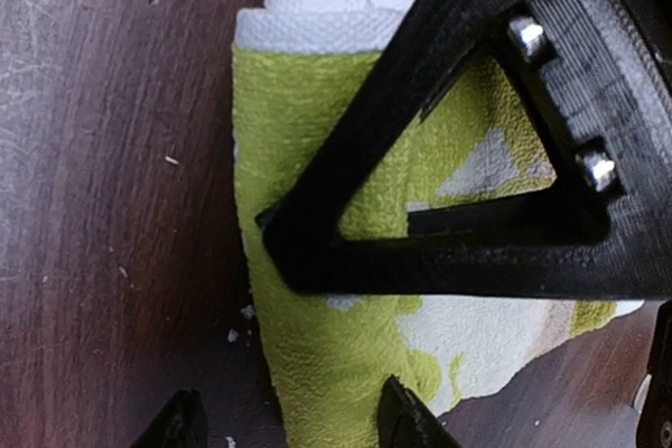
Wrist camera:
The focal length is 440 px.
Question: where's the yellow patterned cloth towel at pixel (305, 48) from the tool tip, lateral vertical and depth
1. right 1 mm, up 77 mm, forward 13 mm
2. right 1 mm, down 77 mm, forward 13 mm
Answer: 1

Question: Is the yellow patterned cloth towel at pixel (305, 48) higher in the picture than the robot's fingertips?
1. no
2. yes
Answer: 2

